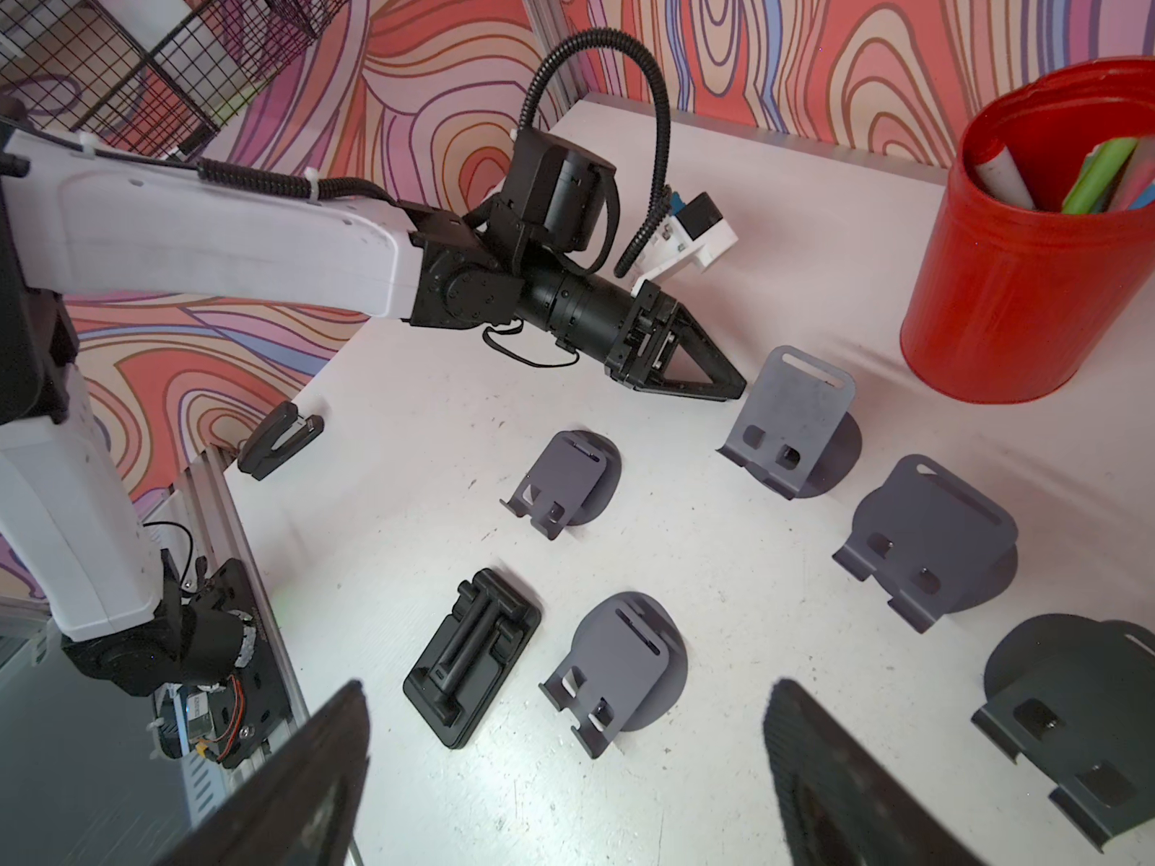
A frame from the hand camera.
The vector from the red cup at pixel (1026, 278) to the grey sheet-metal phone stand at pixel (935, 539) has a length of 13.7cm.
A grasp on the grey sheet-metal phone stand at pixel (935, 539) requires a jaw opening of about 10.2cm.
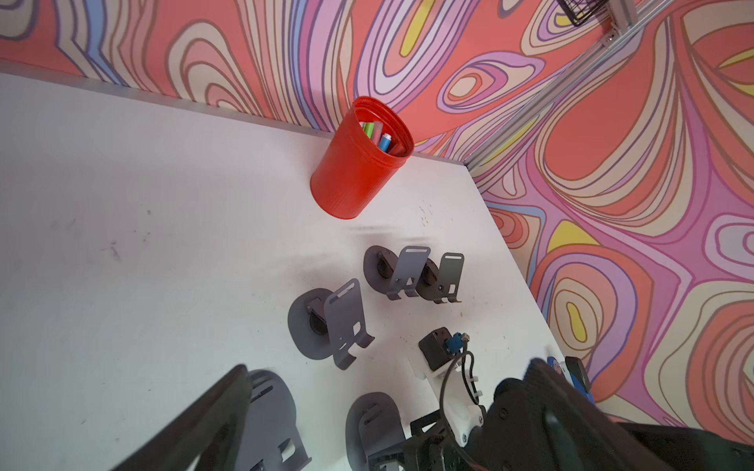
The vector from the red pen cup at pixel (354, 170) to the grey phone stand at pixel (326, 314) has a length of 19.2cm.
A grasp on the red pen cup requires a jaw opening of about 9.7cm.
